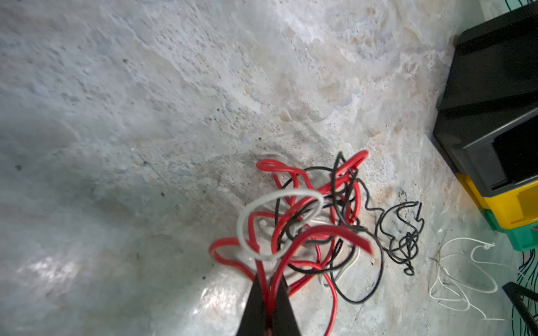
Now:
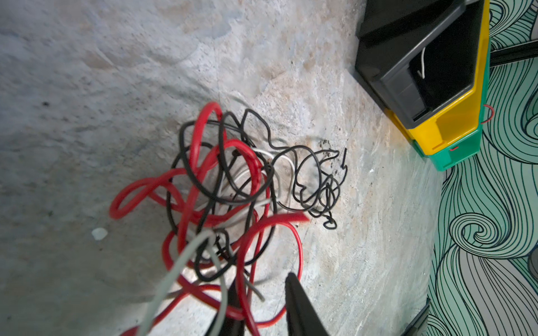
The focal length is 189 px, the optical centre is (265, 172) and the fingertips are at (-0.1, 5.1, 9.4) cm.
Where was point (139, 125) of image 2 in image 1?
[295, 158]
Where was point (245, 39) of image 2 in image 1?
[359, 107]
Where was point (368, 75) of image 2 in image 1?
[446, 142]
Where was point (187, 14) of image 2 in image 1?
[331, 91]
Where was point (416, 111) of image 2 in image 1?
[495, 181]
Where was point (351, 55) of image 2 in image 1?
[430, 123]
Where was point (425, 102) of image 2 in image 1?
[507, 174]
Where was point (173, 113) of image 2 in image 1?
[312, 153]
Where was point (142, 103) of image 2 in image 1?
[299, 144]
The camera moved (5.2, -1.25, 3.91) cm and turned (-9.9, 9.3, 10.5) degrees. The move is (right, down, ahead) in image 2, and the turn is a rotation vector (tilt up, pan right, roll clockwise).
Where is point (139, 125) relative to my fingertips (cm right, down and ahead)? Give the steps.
In image 1: (295, 158)
Lens distortion: small
With the camera's turn undone = (295, 158) rotated by (9.9, -9.3, -10.5) degrees = (258, 122)
Parallax in x = 258 - 139 = 119 px
Pixels from centre = 258 - 265 = -7 px
Depth = (focal length · move right - pixels from centre · move ahead) / parallax = (189 · 5.2 - (-7) · 3.91) / 119 = (982.8 - (-27.37)) / 119 = 1010.17 / 119 = 8.5 cm
Right of the camera = (x - centre x) · depth / focal length = (139 - 265) · 8.5 / 189 = -5.7 cm
Down from the camera = (y - centre y) · depth / focal length = (125 - 172) · 8.5 / 189 = -2.1 cm
From the fingertips = (right, down, depth) - fingertips = (-5.7, -2.1, 8.5) - (-0.1, 5.1, 9.4) = (-5.6, -7.2, -0.9) cm
Between the fingers? no
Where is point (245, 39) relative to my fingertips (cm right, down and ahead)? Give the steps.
In image 1: (359, 107)
Lens distortion: small
With the camera's turn undone = (359, 107) rotated by (9.9, -9.3, -10.5) degrees = (313, 59)
Parallax in x = 313 - 245 = 68 px
Pixels from centre = 313 - 265 = 48 px
Depth = (focal length · move right - pixels from centre · move ahead) / parallax = (189 · 5.2 - 48 · 3.91) / 68 = (982.8 - 187.68) / 68 = 795.12 / 68 = 11.7 cm
Right of the camera ≈ -1.2 cm
Down from the camera ≈ -7.7 cm
From the fingertips = (right, down, depth) - fingertips = (-1.2, -7.7, 11.7) - (-0.1, 5.1, 9.4) = (-1.1, -12.8, 2.3) cm
Between the fingers? no
